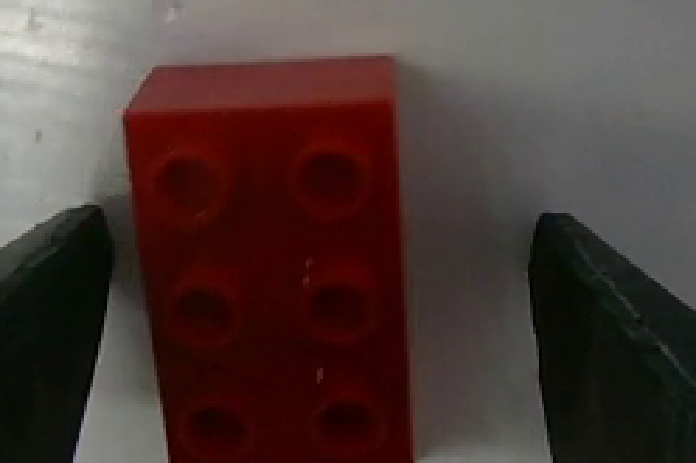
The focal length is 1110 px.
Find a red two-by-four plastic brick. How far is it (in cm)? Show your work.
Location: (265, 164)
Edge pixels: (148, 318), (404, 305)
Size in pixels = sqrt((404 - 148)^2 + (318 - 305)^2) = 256 px
Real size: about 3.1 cm
Distance = focal length * real size / size in pixels = 1110 * 3.1 / 256 = 13.4 cm
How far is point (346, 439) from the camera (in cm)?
13.6
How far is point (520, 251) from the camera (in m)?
0.147
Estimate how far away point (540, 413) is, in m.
0.155
